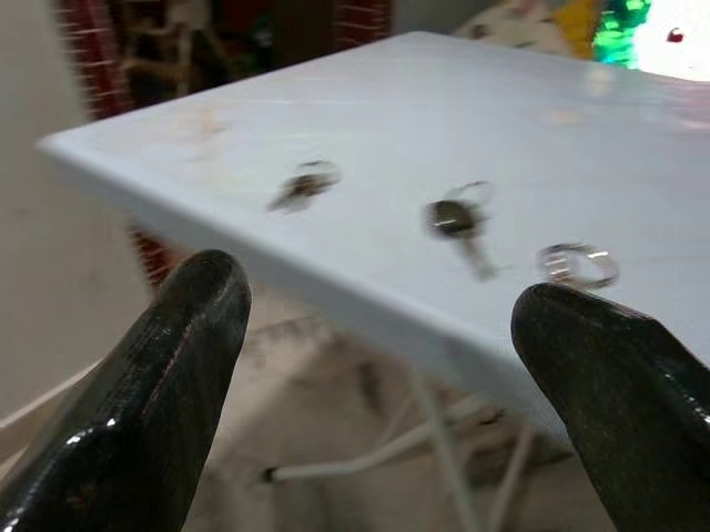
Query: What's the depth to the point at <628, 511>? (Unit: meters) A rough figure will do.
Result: Roughly 0.07 m.
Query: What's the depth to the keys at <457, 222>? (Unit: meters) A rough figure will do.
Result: Roughly 0.33 m.
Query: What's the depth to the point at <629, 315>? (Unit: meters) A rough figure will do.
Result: Roughly 0.08 m.
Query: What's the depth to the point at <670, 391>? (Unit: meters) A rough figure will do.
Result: Roughly 0.06 m.
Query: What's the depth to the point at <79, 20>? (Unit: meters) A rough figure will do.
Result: Roughly 0.82 m.
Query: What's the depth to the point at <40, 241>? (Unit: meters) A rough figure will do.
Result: Roughly 0.86 m.
